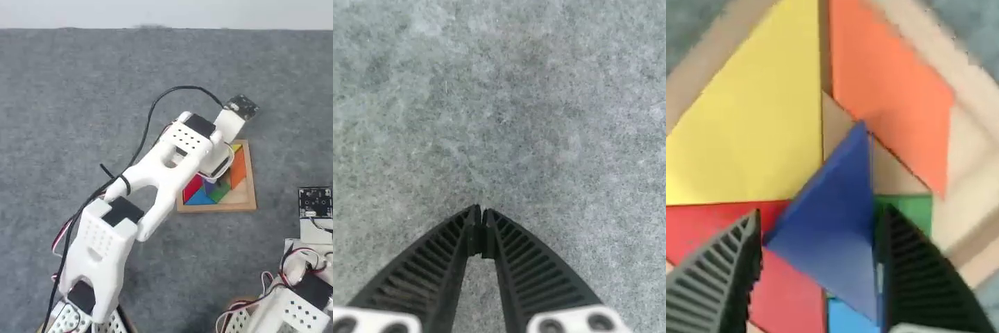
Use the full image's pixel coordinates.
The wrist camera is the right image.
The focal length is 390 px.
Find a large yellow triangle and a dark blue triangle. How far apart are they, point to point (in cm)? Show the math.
Large yellow triangle: at (743, 131), depth ≈ 11.2 cm
Dark blue triangle: at (828, 236), depth ≈ 11.5 cm
Difference across the image ≈ 3.9 cm
Depth difference = 11.5 − 11.2 = 0.3 cm
Straight-line distance = √(difference across the image² + depth difference²) = √(3.9² + 0.3²) = 3.9 cm
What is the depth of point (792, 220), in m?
0.113
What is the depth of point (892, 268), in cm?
9.5
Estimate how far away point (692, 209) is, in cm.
12.0
